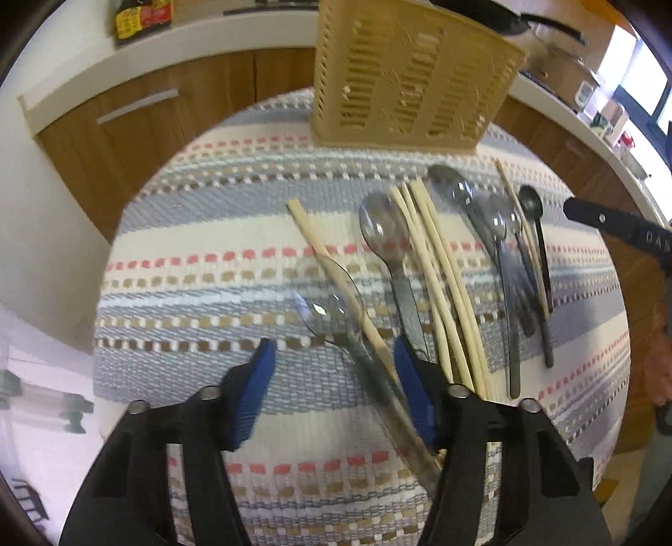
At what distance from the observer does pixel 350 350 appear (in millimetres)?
134

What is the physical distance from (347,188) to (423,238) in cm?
6.7

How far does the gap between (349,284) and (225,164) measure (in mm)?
143

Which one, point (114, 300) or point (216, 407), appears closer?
point (216, 407)

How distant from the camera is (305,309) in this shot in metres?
0.141

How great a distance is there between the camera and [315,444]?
110 mm

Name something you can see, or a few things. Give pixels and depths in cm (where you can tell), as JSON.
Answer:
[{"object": "clear spoon", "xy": [336, 311]}, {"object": "single chopstick", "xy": [336, 273], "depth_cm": 15.3}, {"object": "beige slotted utensil holder", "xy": [409, 80], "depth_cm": 14.9}]

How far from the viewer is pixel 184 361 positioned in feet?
0.392

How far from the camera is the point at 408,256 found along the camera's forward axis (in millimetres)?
165

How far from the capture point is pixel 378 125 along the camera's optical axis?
0.190 m

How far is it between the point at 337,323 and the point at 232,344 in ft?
0.192

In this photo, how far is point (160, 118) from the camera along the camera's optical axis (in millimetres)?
248

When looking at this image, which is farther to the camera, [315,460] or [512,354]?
[512,354]

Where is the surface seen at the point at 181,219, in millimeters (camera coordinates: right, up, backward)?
(-111, 43, -158)

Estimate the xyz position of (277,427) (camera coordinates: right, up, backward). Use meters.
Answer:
(-0.029, -0.075, -0.112)

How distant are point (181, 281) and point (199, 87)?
28.1 centimetres

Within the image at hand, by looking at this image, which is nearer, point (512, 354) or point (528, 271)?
point (512, 354)

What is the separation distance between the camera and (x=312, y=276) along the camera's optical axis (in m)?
0.150
